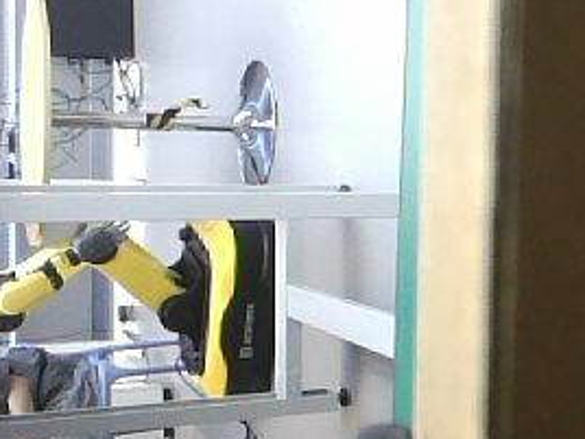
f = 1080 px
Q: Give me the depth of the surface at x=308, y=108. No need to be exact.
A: 271 centimeters
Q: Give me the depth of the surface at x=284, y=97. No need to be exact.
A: 286 centimeters
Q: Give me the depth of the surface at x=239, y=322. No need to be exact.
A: 276 centimeters
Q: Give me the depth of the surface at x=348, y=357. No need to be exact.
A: 257 centimeters
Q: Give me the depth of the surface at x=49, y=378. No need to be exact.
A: 344 centimeters
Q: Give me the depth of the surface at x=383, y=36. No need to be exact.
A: 230 centimeters
